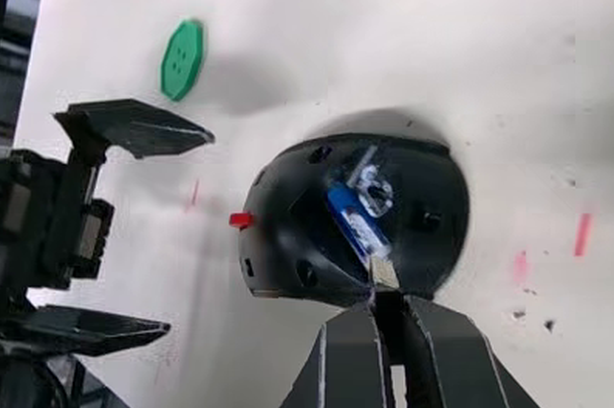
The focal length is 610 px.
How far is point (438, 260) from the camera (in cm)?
18.8
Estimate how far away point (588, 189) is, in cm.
15.8
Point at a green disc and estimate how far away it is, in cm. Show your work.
Location: (184, 51)
Edge pixels: (170, 97), (195, 21)
Apparent size = √((195 - 170)² + (97 - 21)²) = 80 px
Actual size ≈ 4.6 cm
Distance from the camera = focal length · actual size / apparent size = 610 · 4.6 / 80 = 35.1 cm
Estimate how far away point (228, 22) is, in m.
0.320
